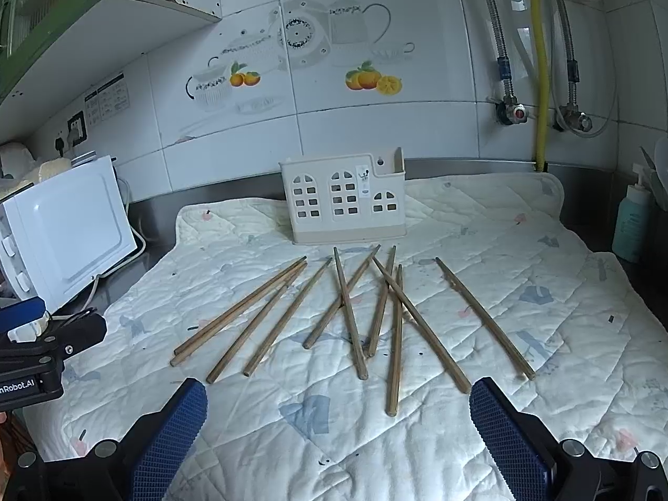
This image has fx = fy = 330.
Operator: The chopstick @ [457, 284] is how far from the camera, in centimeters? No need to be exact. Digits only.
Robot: 36
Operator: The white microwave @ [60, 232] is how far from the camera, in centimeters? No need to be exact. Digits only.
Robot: 46
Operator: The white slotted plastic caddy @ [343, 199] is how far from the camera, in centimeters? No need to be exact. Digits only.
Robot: 49
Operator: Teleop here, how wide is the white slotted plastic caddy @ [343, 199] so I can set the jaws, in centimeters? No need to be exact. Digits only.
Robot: 19
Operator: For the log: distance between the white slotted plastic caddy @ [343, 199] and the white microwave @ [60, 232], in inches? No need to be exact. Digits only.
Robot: 22
